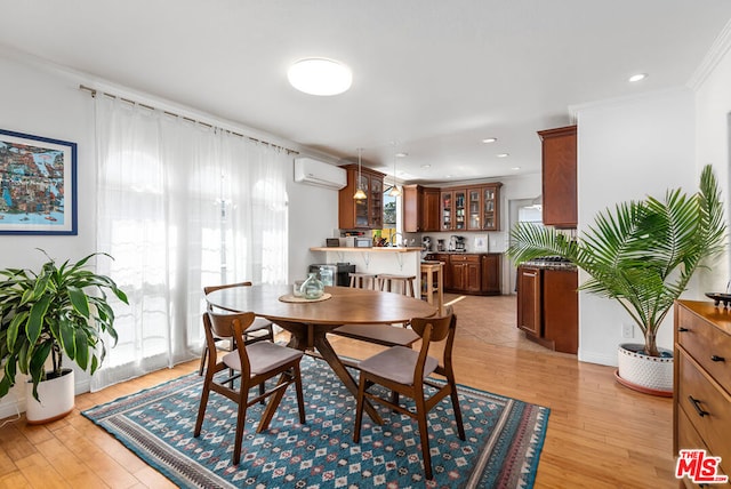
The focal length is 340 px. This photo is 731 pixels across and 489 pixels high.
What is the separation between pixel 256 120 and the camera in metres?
3.50

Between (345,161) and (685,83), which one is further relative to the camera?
(345,161)

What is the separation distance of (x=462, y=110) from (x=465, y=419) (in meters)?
2.67

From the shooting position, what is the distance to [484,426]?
6.72 ft

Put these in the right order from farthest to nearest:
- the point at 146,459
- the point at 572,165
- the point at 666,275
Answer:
the point at 572,165, the point at 666,275, the point at 146,459

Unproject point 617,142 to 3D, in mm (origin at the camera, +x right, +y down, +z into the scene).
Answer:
(2219, -900, 2963)

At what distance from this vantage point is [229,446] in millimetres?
1866

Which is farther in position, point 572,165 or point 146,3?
point 572,165

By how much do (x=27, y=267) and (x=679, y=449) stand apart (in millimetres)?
3911

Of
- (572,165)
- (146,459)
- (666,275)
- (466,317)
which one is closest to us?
(146,459)

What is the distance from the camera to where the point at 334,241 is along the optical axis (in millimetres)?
4949

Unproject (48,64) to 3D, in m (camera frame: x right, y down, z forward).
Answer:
(-2.19, -1.24, 2.32)

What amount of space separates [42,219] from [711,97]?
4792 millimetres

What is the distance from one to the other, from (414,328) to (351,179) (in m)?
3.79

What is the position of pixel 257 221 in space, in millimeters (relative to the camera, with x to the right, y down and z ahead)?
(-1228, -266, 3826)

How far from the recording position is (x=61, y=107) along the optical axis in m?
2.44

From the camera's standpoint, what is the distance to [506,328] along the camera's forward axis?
14.2 feet

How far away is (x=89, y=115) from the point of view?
2.58 meters

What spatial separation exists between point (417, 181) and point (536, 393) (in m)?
5.43

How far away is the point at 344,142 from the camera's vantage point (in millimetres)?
4340

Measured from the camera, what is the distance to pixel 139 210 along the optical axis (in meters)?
2.81

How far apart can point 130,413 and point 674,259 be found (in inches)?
156

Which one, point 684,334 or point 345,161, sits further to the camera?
point 345,161
